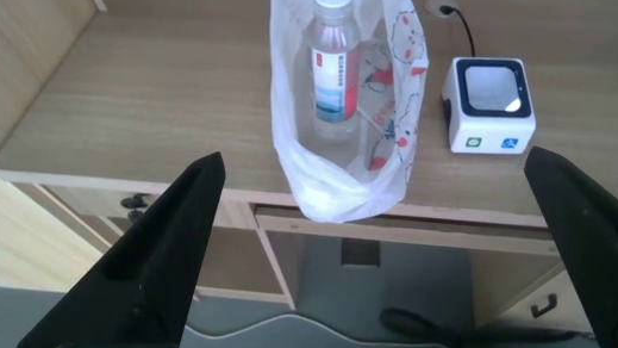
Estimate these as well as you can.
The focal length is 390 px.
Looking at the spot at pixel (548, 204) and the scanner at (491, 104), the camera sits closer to the spot at pixel (548, 204).
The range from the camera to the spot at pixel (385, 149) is 497 millimetres.
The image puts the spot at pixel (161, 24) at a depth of 663 millimetres.
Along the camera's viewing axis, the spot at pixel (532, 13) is 645 millimetres out.
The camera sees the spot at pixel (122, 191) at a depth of 516 millimetres.
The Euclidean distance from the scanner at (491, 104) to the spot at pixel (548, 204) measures 390 millimetres.
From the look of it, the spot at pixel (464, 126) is 456 millimetres from the camera.
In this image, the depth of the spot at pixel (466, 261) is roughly 1122 millimetres.
